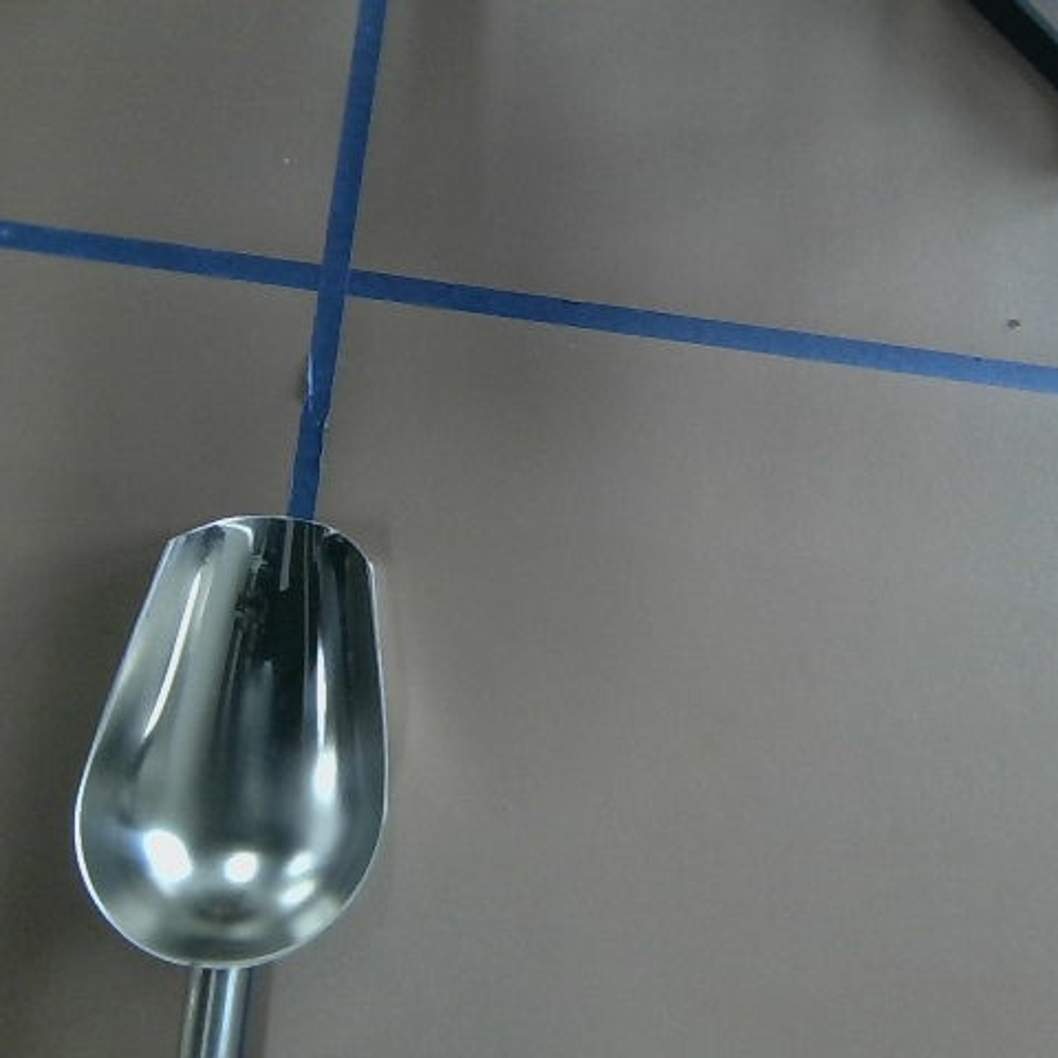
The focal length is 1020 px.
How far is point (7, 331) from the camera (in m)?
0.37
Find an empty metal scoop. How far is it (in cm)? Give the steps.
Pixel: (241, 752)
Opposite edges: (178, 964), (323, 527)
Size in the image = √((323 - 178)² + (964 - 527)²) = 460 px
True size ≈ 15.0 cm
Distance = focal length × true size / size in the image = 1020 × 15.0 / 460 = 33.3 cm
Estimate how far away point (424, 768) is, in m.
0.37
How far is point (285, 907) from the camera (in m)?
0.34
